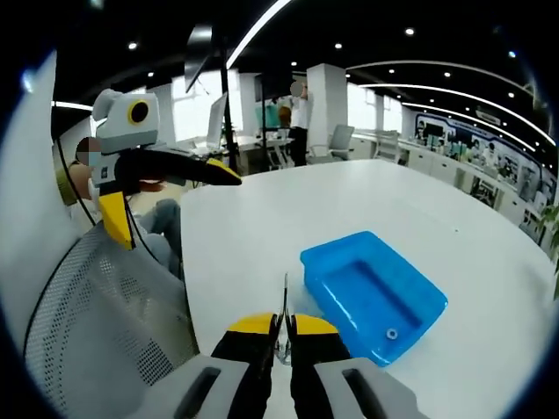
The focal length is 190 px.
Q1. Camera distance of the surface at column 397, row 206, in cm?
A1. Around 45 centimetres.

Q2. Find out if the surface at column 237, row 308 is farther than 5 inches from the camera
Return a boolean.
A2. True

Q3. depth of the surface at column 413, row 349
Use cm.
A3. Around 13 centimetres.

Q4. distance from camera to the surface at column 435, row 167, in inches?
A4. Around 67 inches.

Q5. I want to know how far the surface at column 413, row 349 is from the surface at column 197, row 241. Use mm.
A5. Around 403 millimetres.

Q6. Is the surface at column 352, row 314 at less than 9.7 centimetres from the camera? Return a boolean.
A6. False

